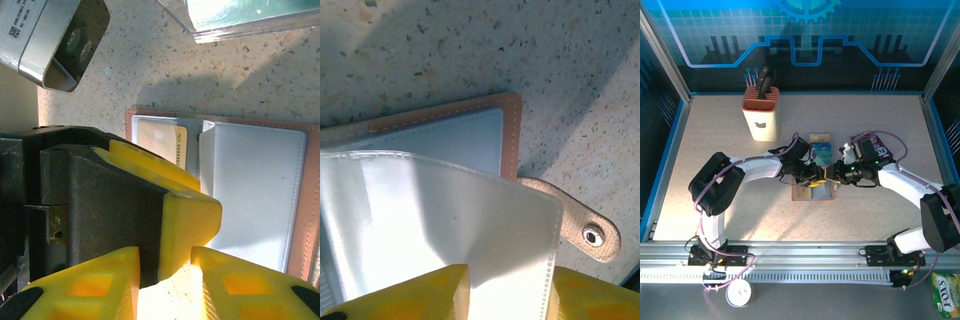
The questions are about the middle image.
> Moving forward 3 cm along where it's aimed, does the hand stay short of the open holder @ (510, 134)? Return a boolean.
True
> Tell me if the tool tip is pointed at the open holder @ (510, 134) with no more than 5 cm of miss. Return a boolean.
True
